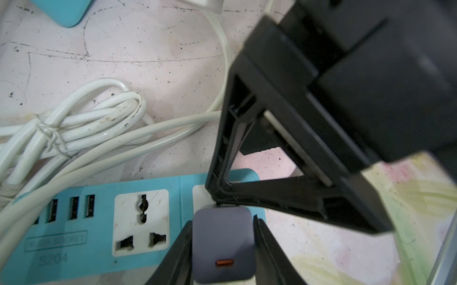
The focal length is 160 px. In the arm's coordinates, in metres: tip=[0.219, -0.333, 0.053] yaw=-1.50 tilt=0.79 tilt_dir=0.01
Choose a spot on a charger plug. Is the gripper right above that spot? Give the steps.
Charger plug: pixel (224, 244)
Where the gripper would land: (225, 229)
Offset right in the picture ≈ -0.002 m
Offset up in the picture ≈ -0.002 m
Picture right, in the arm's axes = (cos(yaw), sin(yaw)) = (cos(-1.50), sin(-1.50)) = (0.071, -0.997)
Picture up, in the arm's axes = (-sin(yaw), cos(yaw)) = (0.997, 0.071)
Move = offset right × picture right + offset up × picture up = -0.002 × (0.071, -0.997) + (-0.002) × (0.997, 0.071) = (-0.002, 0.002) m
Target = tip + move = (0.219, -0.333) + (-0.002, 0.002) = (0.217, -0.331) m
Distance to move = √((-0.002)² + 0.002²) = 0.003 m
Lined up (within 0.02 m)? 0.003 < 0.02, so yes
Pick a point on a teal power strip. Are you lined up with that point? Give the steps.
Teal power strip: pixel (98, 252)
Where the gripper would land: (225, 229)
Offset right in the picture ≈ -0.076 m
Offset up in the picture ≈ -0.013 m
Picture right, in the arm's axes = (cos(yaw), sin(yaw)) = (cos(-1.50), sin(-1.50)) = (0.071, -0.997)
Picture up, in the arm's axes = (-sin(yaw), cos(yaw)) = (0.997, 0.071)
Move = offset right × picture right + offset up × picture up = -0.076 × (0.071, -0.997) + (-0.013) × (0.997, 0.071) = (-0.018, 0.075) m
Target = tip + move = (0.219, -0.333) + (-0.018, 0.075) = (0.201, -0.258) m
Distance to move = √((-0.018)² + 0.075²) = 0.077 m
Lined up (within 0.02 m)? 0.077 ≥ 0.02, so no
